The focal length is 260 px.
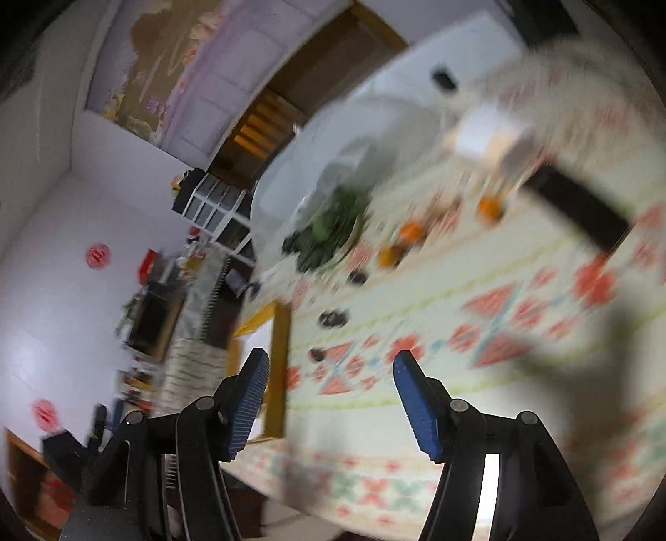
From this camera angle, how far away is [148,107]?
1.08 meters

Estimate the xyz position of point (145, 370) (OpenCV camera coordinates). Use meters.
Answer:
(-1.295, 0.584, 1.393)

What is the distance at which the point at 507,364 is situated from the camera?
20.4cm

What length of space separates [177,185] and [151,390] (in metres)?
1.40

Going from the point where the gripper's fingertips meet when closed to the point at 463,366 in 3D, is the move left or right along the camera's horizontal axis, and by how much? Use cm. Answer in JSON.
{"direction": "right", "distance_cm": 14.6}

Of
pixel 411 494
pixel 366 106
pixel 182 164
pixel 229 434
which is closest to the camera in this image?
pixel 229 434

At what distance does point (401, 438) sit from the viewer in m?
0.25

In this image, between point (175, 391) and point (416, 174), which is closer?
point (416, 174)

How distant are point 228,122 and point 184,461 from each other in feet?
5.71

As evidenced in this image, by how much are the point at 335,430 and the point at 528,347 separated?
0.28 m

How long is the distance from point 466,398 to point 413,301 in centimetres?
15.7

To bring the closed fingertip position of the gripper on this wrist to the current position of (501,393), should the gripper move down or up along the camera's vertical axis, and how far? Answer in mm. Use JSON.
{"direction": "down", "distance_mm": 69}

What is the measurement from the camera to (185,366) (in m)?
1.12

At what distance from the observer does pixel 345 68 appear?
3.515ft

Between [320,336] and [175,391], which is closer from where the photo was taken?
[320,336]

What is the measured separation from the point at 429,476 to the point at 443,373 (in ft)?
0.40

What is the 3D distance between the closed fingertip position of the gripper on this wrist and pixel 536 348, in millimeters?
212

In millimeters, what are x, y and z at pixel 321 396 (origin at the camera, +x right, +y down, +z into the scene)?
(-12, 178, 391)

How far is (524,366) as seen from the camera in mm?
188

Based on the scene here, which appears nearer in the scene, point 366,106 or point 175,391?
point 366,106

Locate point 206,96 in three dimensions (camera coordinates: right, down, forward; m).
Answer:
(-0.752, -1.167, 1.104)

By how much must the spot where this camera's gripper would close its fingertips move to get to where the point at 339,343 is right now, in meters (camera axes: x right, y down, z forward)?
(0.017, 0.056, 0.290)

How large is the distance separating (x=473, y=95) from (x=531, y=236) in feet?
1.30

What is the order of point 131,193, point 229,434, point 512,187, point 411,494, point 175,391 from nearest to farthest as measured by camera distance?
point 229,434 → point 411,494 → point 512,187 → point 175,391 → point 131,193

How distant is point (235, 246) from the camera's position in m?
1.85

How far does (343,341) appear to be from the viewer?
1.357 feet

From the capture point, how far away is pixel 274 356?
48.8 centimetres
